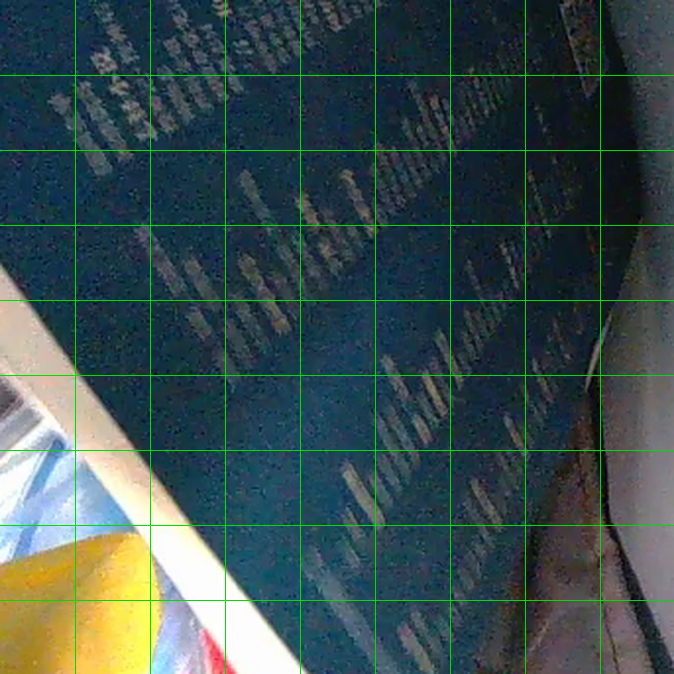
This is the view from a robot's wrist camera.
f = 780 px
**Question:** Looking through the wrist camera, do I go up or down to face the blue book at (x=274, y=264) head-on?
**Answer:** Up

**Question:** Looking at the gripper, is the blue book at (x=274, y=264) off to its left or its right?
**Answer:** Left

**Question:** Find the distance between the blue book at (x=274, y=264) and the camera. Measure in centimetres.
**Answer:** 10 cm

